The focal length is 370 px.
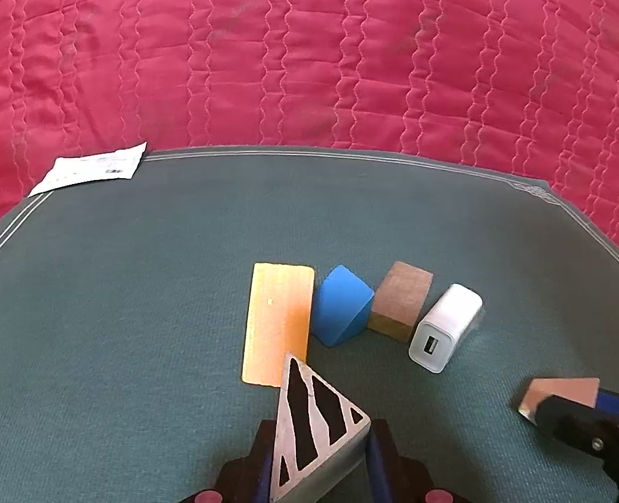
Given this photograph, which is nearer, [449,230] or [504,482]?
[504,482]

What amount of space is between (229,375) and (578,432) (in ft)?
0.526

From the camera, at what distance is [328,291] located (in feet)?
0.653

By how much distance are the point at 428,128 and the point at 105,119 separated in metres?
0.463

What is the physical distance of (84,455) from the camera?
12.0 centimetres

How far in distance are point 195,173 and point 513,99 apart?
47.3cm

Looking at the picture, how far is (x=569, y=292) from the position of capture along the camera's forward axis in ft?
0.863

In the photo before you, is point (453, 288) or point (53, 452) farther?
point (453, 288)

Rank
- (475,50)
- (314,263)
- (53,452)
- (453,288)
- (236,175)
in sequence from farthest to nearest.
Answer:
(475,50), (236,175), (314,263), (453,288), (53,452)

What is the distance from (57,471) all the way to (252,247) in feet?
0.642

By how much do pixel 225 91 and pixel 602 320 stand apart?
50.2cm

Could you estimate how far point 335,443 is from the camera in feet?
0.312

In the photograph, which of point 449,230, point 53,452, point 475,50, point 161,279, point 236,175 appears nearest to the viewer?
point 53,452

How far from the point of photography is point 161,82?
1.445ft

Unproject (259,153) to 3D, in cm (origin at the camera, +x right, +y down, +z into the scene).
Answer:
(-6.4, -12.9, 46.2)

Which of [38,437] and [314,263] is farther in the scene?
[314,263]

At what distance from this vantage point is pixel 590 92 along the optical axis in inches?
18.07

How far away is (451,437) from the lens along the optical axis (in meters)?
0.142

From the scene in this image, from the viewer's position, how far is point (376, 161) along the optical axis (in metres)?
0.476

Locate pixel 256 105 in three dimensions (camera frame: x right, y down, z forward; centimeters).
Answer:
(-7.2, -20.3, 47.3)

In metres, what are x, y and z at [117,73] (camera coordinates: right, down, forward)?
(-0.264, -0.266, 0.422)

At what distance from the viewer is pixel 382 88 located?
1.560 ft

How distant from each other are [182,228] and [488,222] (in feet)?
0.977
